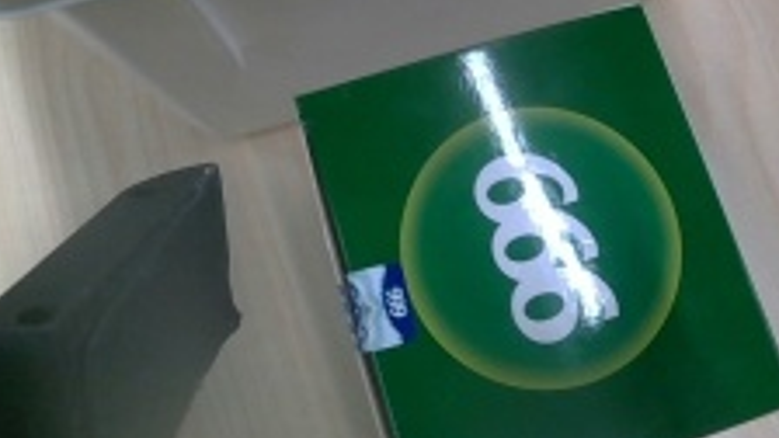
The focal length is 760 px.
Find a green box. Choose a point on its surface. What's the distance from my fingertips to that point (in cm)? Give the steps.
Where the fingertips would meet: at (517, 199), depth ≈ 11.2 cm
Green box: at (565, 338), depth ≈ 14.1 cm
Forward = object depth − fingertip depth = 14.1 − 11.2 = 2.9 cm
Right of the fingertips ≈ 1.1 cm
Down from the fingertips ≈ 2.8 cm
Total distance = √(forward² + right² + down²) = √(2.9² + 1.1² + 2.8²) = 4.2 cm
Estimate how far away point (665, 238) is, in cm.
14.7
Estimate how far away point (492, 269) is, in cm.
14.5
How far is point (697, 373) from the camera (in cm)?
14.1
